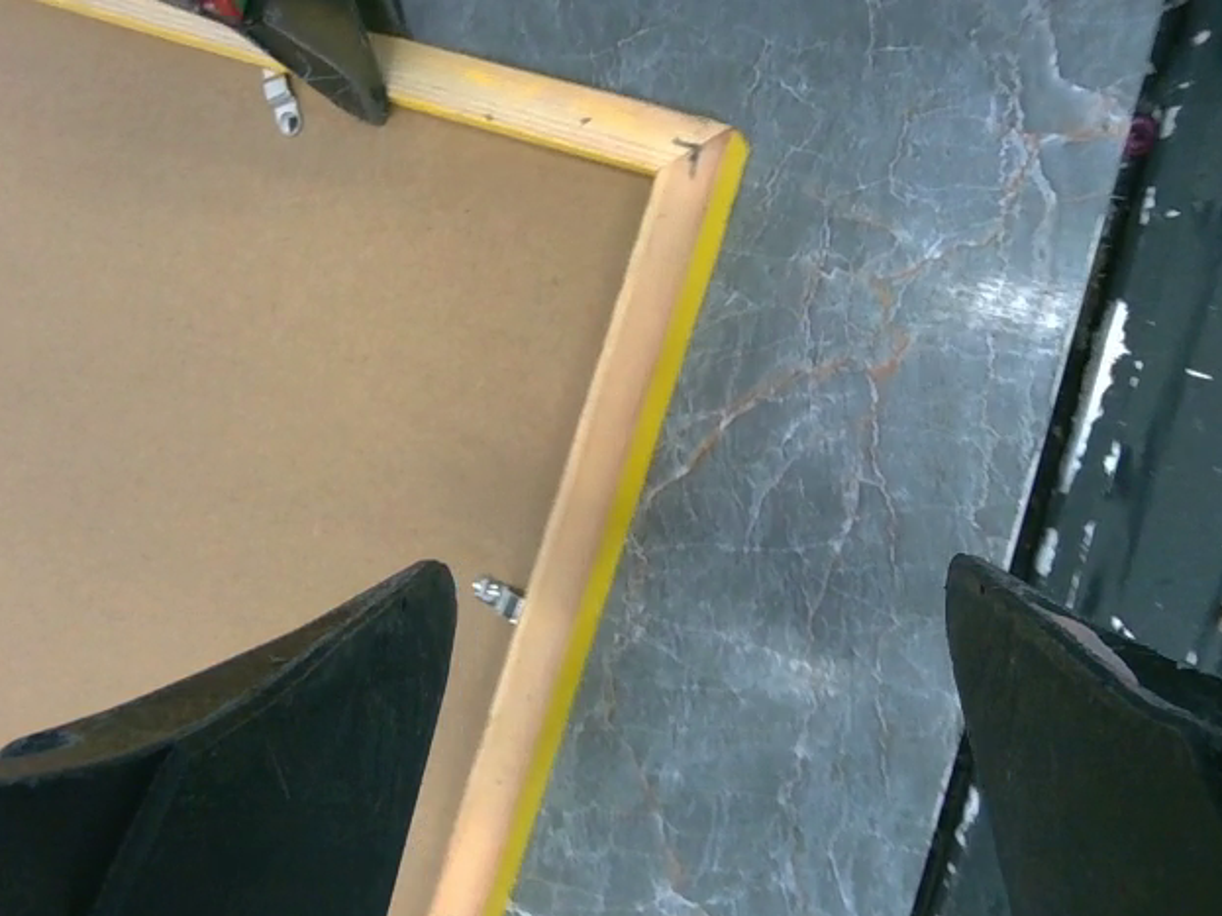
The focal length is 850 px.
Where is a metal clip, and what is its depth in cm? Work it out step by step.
Location: (287, 108)
Edge pixels: (269, 69), (295, 134)
Span in pixels = √((295 − 269)² + (134 − 69)²) = 70 px
Real span ≈ 1.9 cm
Depth = focal length × real span ÷ span in pixels = 850 × 1.9 ÷ 70 = 23.1 cm
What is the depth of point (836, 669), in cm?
21.9
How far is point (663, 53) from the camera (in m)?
0.222
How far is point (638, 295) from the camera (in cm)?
21.7
